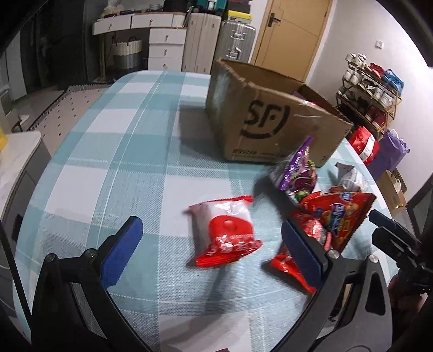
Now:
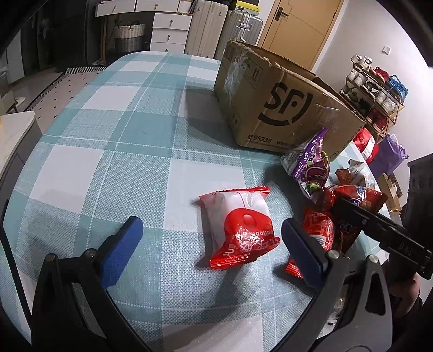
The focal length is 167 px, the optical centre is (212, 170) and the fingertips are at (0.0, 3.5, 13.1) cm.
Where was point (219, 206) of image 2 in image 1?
[204, 214]
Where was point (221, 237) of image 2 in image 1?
[207, 241]
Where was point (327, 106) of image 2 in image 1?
[307, 115]
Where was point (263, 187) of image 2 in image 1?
[246, 196]
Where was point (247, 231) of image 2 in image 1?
[227, 235]
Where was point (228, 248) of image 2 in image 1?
[210, 249]
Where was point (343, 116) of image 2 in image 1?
[326, 122]
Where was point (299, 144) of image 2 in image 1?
[285, 154]
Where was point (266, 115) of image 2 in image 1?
[247, 131]
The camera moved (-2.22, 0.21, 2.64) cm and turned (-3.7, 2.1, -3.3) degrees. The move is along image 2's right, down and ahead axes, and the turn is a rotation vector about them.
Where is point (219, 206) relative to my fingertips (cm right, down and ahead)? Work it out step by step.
In image 1: (204, 214)
Lens distortion: small
Corrected for the turn = (204, 214) rotated by (3.7, -2.1, 3.3) degrees = (196, 202)
Parallax in x = 196 - 219 = -23 px
Pixels from centre = 196 - 212 = -16 px
Depth = (focal length × move right - pixels from centre × move ahead) / parallax = (167 × (-2.22) - (-16) × 2.64) / (-23) = (-370.74 - (-42.24)) / (-23) = -328.5 / (-23) = 14.3 cm
Right of the camera = (x - centre x) × depth / focal length = (219 - 212) × 14.3 / 167 = 0.6 cm
Down from the camera = (y - centre y) × depth / focal length = (206 - 170) × 14.3 / 167 = 3.1 cm
From the fingertips = (right, down, depth) - fingertips = (0.6, 3.1, 14.3) - (0.0, 3.5, 13.1) = (0.6, -0.4, 1.2) cm
Between the fingers? maybe
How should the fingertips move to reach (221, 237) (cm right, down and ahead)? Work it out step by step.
In image 1: (207, 241)
Lens distortion: small
Corrected for the turn = (207, 241) rotated by (3.7, -2.1, 3.3) degrees = (197, 228)
Parallax in x = 197 - 221 = -24 px
Pixels from centre = 197 - 212 = -15 px
Depth = (focal length × move right - pixels from centre × move ahead) / parallax = (167 × (-2.22) - (-15) × 2.64) / (-24) = (-370.74 - (-39.6)) / (-24) = -331.14 / (-24) = 13.8 cm
Right of the camera ≈ 0.8 cm
Down from the camera ≈ 5.9 cm
From the fingertips = (right, down, depth) - fingertips = (0.8, 5.9, 13.8) - (0.0, 3.5, 13.1) = (0.8, 2.4, 0.7) cm
Between the fingers? no
